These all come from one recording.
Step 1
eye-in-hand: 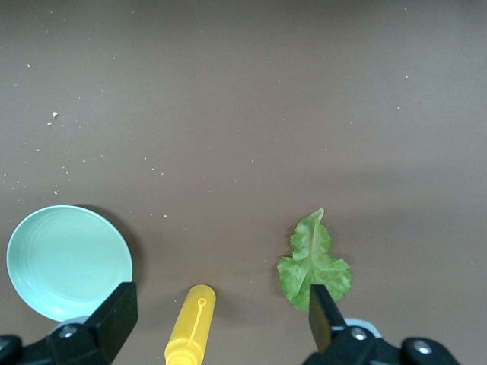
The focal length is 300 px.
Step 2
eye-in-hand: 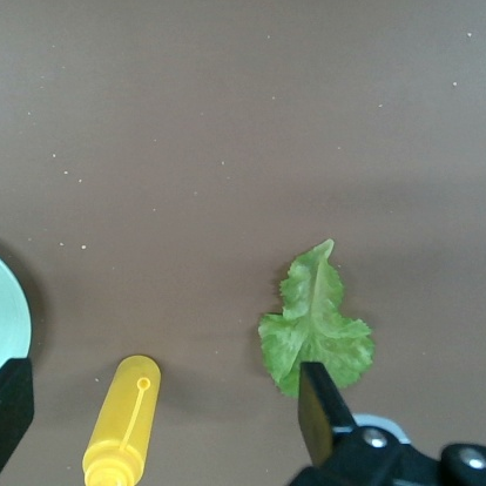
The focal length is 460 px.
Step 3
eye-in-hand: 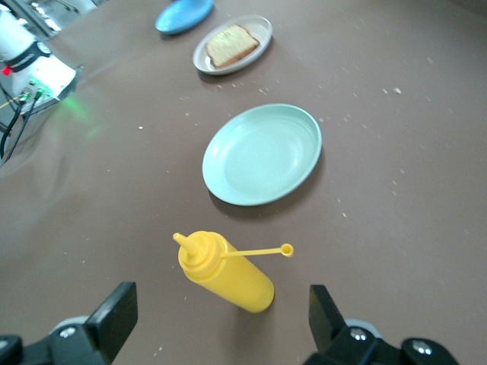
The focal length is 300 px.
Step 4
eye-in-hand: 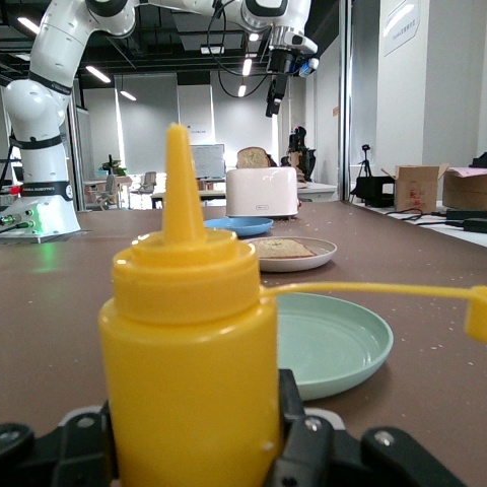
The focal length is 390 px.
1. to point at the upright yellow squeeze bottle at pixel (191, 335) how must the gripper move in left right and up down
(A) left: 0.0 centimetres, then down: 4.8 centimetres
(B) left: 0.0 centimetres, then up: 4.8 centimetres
B
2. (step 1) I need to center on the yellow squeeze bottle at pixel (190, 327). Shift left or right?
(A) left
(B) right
A
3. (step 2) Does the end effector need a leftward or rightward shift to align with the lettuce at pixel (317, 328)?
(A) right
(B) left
A
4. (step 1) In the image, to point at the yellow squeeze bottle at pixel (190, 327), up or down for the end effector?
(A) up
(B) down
B
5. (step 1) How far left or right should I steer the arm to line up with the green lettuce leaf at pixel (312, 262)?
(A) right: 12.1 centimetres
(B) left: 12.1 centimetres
A
